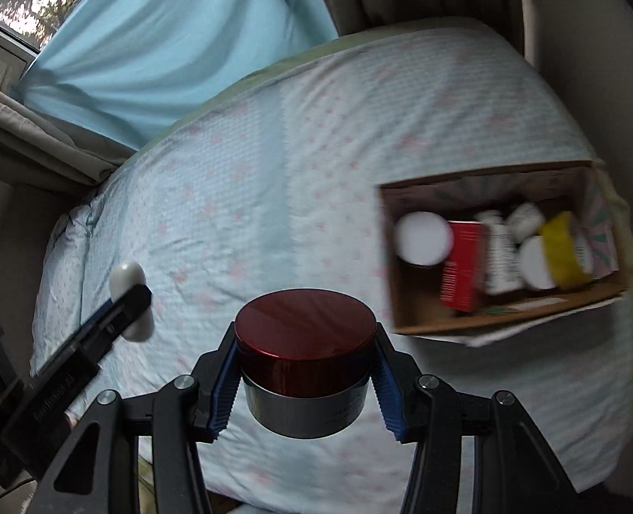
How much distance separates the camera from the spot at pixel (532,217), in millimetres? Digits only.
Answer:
262
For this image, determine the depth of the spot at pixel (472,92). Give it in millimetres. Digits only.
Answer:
376
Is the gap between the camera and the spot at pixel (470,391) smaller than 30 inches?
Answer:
yep
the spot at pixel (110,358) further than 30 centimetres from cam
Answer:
yep
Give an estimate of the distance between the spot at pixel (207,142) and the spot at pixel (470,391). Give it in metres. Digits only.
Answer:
0.758
